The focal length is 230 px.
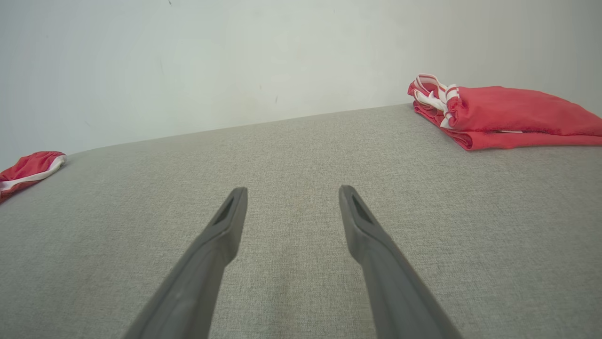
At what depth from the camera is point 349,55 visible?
52.0 cm

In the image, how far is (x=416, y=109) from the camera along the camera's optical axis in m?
0.371

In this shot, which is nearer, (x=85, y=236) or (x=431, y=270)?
(x=431, y=270)

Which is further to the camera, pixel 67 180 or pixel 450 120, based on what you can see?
pixel 67 180

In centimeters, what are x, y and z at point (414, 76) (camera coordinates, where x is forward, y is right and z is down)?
(53.0, 26.8, -26.3)

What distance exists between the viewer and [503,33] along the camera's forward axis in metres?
0.465

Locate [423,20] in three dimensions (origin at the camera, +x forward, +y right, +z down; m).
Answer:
(0.469, 0.261, -0.356)

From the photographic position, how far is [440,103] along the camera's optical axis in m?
0.309

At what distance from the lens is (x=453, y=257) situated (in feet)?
0.538

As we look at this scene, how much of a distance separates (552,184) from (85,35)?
0.911 meters

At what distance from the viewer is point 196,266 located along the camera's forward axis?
0.225 ft

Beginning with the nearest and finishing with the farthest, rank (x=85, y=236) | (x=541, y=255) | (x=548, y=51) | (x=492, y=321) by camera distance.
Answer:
1. (x=492, y=321)
2. (x=541, y=255)
3. (x=85, y=236)
4. (x=548, y=51)

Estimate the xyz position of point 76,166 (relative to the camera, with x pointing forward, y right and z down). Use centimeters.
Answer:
(42.2, -42.5, -4.2)

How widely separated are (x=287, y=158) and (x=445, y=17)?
1.585 feet

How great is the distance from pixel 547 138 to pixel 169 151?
1.702 ft

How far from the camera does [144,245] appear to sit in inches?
8.69

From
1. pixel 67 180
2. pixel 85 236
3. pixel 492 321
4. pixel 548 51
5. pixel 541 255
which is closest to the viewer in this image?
pixel 492 321

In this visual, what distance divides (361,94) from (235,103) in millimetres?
323

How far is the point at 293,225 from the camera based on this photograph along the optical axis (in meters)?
0.209

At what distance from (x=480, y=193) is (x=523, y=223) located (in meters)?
0.040

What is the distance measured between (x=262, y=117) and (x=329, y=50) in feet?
0.761

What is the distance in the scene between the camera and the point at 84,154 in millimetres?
489

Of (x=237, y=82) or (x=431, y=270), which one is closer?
(x=431, y=270)
